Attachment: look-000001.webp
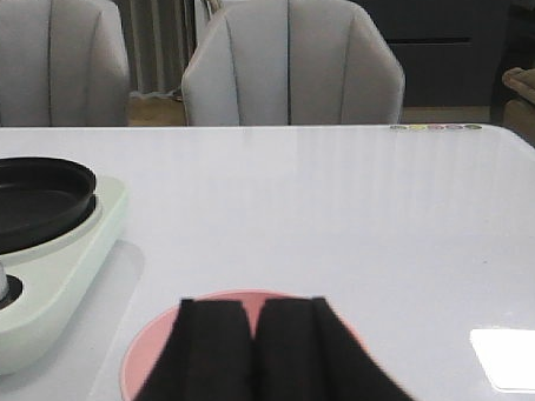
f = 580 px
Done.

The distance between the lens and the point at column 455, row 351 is 420 millimeters.
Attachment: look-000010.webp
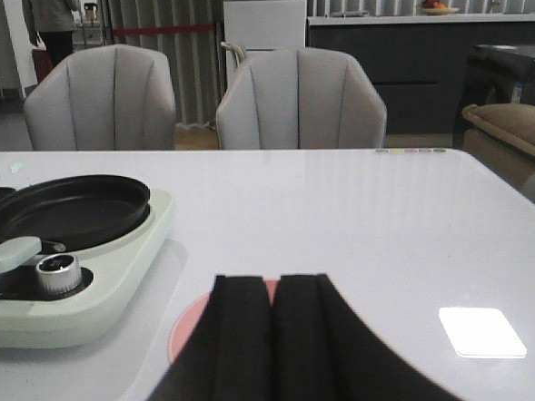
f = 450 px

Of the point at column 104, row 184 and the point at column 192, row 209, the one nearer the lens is the point at column 104, row 184.
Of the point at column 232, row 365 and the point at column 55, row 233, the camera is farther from the point at column 55, row 233.
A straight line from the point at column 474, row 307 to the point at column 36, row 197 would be 489 millimeters long.
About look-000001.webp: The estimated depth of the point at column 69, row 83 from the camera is 1393 millimeters.
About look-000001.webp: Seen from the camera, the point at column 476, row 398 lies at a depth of 378 millimeters.
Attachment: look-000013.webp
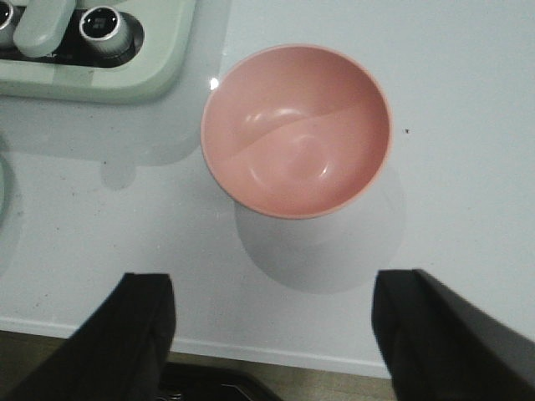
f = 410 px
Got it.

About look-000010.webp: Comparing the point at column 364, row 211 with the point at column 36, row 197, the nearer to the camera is the point at column 36, row 197.
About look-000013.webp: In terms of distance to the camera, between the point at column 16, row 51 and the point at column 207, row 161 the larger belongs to the point at column 16, row 51.
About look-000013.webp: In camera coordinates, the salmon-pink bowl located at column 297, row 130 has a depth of 338 millimeters.
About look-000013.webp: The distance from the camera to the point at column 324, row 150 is 330 millimeters.
